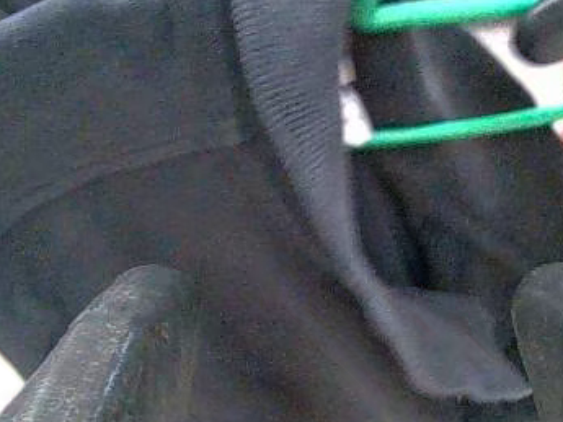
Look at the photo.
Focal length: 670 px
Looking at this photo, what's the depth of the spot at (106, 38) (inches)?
I'd estimate 5.8 in.

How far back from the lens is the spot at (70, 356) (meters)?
I'd estimate 0.071 m.

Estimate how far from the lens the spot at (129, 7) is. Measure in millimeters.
The camera is 145 mm from the spot at (129, 7).

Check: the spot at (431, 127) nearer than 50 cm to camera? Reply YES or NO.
YES

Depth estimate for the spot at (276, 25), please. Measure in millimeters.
It's roughly 141 mm from the lens.

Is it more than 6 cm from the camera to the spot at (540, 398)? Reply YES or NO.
YES

